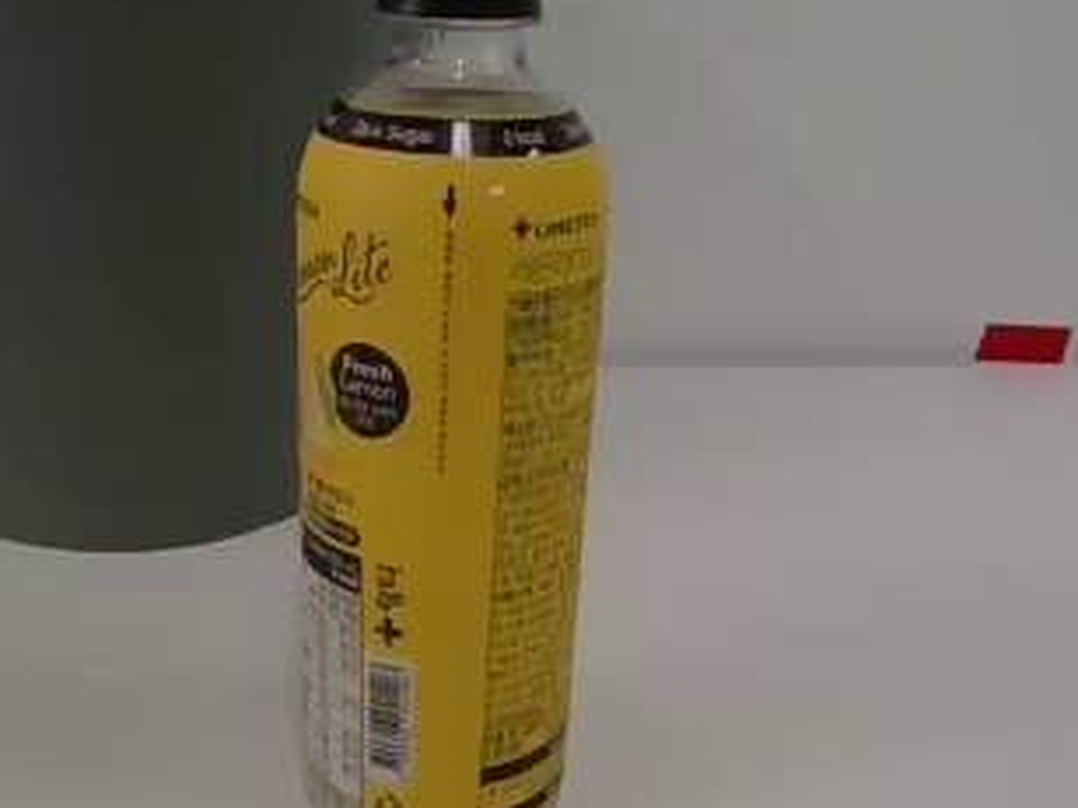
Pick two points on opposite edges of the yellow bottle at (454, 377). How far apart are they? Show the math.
Actual span ≈ 5.9 cm
Opposite edges: (302, 377), (593, 377)
Span in pixels = 593 - 302 = 291 px
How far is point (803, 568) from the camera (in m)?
0.453
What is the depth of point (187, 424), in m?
0.429
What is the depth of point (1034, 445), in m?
0.553
